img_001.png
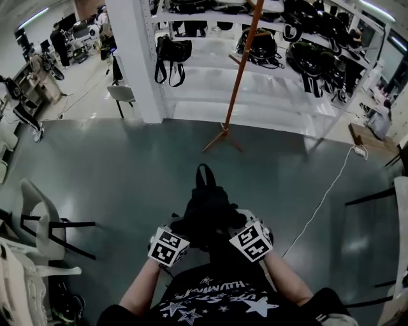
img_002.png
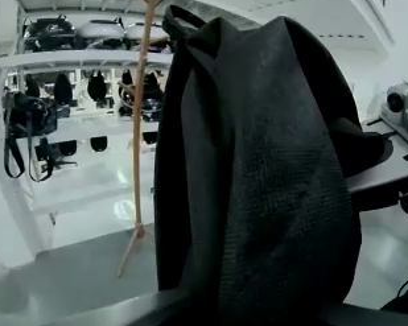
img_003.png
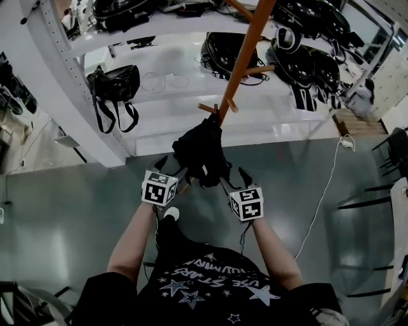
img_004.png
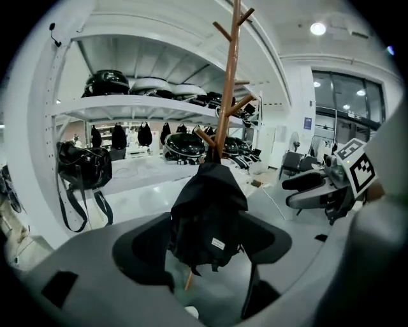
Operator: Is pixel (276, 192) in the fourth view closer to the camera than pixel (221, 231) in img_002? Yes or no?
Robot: no
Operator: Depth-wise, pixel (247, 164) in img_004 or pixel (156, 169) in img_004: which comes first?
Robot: pixel (156, 169) in img_004
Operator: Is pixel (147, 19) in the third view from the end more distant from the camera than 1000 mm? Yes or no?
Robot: no
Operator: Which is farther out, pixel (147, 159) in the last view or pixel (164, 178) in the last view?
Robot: pixel (147, 159) in the last view
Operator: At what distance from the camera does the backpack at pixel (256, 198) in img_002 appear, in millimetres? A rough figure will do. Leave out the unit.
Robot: 76
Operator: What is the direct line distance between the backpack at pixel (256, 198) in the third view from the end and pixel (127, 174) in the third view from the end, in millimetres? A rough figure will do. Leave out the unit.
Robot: 1568
